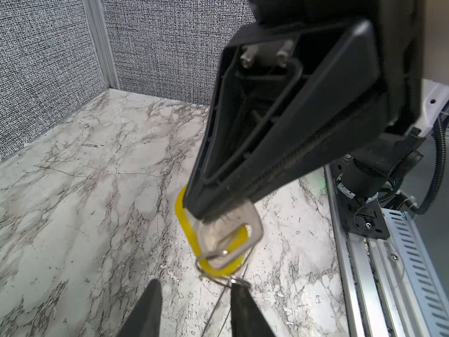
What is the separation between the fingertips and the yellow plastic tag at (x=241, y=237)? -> 1.5 in
